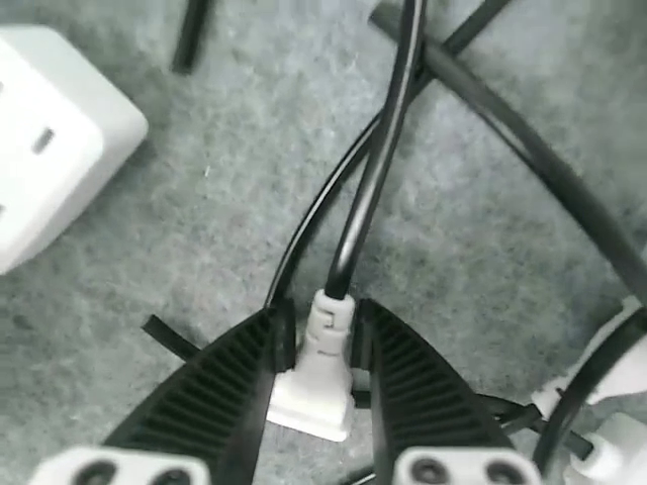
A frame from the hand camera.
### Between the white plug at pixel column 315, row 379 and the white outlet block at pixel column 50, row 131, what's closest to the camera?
The white outlet block is nearer the lens.

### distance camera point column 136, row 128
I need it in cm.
Looks like 10.0cm.

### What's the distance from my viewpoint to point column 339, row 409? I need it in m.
It's roughly 0.117m from the lens.

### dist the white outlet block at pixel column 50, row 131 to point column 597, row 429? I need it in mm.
~163mm

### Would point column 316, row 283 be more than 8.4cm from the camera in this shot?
yes

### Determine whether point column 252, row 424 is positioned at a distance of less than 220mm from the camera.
yes

